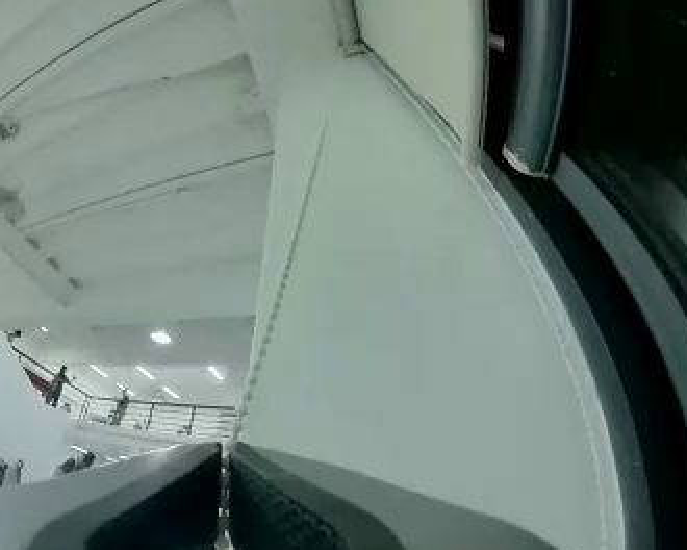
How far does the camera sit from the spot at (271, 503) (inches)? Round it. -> 3 inches
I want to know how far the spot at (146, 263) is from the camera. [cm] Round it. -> 164 centimetres
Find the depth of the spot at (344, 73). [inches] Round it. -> 25 inches
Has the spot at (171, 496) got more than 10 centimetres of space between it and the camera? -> No
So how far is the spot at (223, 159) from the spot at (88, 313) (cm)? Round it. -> 144 centimetres
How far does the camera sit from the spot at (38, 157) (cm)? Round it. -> 100 centimetres
